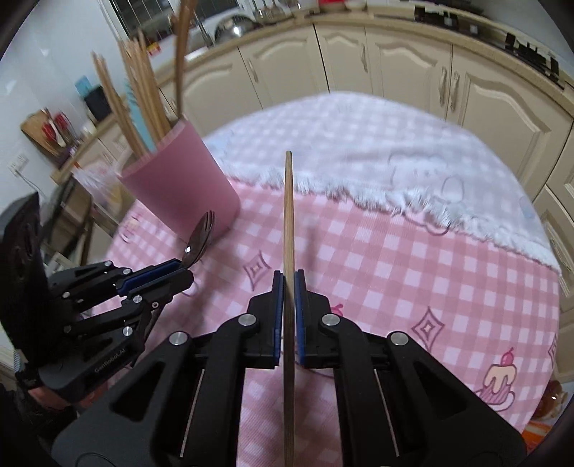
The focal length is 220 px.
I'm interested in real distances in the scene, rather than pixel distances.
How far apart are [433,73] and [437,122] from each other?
51.1 cm

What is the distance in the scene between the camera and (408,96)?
0.66 meters

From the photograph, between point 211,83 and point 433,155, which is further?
point 211,83

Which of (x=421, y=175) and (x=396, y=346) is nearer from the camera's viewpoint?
(x=396, y=346)

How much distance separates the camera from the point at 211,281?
188 millimetres

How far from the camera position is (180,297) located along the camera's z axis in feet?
0.61

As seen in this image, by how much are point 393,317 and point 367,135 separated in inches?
7.90

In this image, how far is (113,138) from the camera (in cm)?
82.9

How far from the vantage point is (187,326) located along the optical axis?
168 mm

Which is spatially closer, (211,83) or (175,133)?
(175,133)

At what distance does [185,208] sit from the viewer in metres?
0.17

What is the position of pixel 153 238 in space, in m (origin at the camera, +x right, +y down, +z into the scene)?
(-0.172, 0.022, 0.243)

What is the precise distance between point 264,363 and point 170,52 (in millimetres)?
1777

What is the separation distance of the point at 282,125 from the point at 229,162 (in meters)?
0.09

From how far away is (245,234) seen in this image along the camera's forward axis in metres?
0.21

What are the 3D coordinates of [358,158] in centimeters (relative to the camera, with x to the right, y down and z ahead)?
(7.3, -6.6, 21.9)

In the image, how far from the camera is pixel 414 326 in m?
0.12
